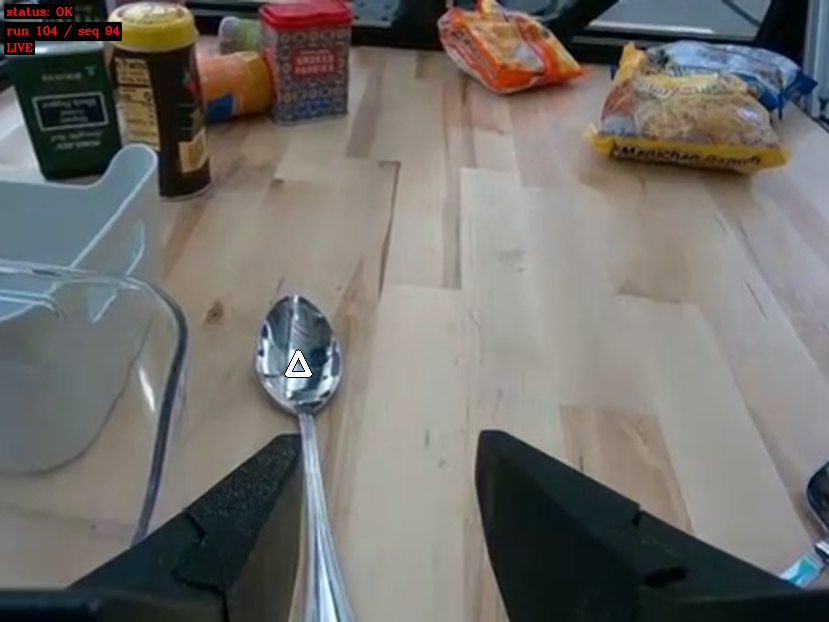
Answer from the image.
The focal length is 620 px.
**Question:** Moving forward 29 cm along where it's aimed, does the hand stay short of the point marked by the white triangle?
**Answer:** no

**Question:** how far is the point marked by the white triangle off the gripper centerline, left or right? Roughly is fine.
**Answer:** 3 cm left

